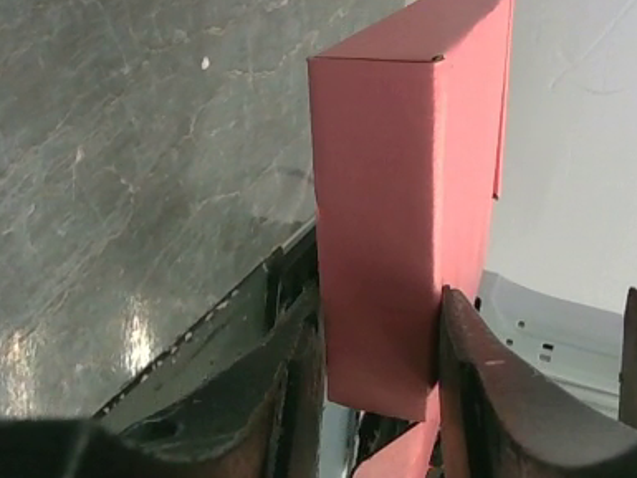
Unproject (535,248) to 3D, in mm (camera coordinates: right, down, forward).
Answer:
(289, 13, 842)

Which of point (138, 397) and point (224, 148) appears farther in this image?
point (224, 148)

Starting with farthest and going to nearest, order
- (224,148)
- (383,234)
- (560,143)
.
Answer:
(560,143) > (224,148) > (383,234)

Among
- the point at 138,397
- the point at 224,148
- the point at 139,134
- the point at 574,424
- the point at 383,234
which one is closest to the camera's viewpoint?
the point at 574,424

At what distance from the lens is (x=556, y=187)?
796 mm

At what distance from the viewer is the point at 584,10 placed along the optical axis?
2.299ft

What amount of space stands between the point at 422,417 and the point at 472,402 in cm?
7.1

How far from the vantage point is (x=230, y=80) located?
0.358m

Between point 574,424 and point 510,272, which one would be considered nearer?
point 574,424

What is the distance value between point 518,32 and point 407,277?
687 mm

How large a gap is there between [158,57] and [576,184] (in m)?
0.637

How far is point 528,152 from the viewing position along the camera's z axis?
2.583 feet

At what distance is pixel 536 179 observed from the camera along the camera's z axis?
31.46 inches

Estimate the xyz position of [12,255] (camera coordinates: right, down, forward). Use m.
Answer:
(-0.104, 0.005, 0.233)

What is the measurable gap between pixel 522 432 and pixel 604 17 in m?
0.750

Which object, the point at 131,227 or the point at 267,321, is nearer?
the point at 131,227

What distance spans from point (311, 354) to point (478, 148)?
9.7cm

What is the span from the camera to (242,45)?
0.361 metres

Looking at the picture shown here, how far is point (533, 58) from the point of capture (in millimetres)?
739

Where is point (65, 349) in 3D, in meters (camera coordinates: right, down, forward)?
(-0.101, 0.044, 0.275)

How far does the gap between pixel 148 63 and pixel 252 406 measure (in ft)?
0.752

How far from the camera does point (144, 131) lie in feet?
0.957

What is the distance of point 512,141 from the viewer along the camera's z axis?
787 millimetres
